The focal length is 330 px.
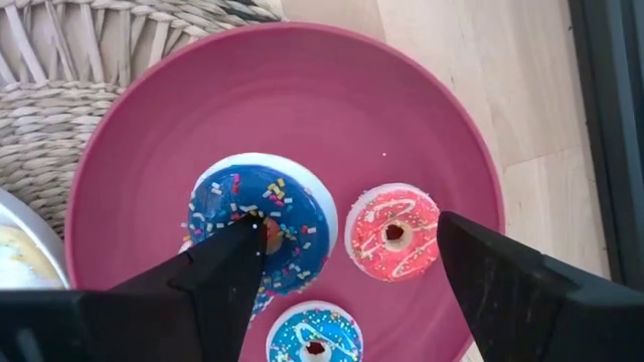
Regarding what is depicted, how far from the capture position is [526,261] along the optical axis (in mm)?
73

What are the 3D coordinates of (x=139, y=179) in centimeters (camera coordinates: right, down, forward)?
(-8.5, -0.1, 15.0)

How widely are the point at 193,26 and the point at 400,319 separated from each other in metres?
0.184

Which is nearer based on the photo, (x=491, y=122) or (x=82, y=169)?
(x=82, y=169)

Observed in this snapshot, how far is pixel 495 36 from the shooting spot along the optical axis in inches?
6.86

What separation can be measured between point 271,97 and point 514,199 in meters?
0.146

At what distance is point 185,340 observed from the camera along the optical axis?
0.199 feet

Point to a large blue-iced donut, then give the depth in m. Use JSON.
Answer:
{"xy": [287, 216], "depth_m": 0.098}

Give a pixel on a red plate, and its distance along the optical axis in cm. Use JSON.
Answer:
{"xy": [302, 91], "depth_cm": 15.5}

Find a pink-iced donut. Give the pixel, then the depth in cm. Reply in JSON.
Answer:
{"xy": [393, 233], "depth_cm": 15.9}

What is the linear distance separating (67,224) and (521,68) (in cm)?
23.3

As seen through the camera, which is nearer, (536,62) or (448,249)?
(448,249)

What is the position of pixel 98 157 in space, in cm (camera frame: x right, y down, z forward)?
(-9.4, -1.0, 13.6)

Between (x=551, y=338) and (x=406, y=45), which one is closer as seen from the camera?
(x=551, y=338)

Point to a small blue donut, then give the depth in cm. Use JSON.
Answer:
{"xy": [312, 342], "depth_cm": 16.0}

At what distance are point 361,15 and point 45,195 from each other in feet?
0.604

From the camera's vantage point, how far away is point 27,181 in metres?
0.162

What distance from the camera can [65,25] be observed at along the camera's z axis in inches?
6.17

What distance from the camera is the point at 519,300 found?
7.0cm

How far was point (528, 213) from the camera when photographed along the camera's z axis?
188mm

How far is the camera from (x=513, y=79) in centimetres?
17.8
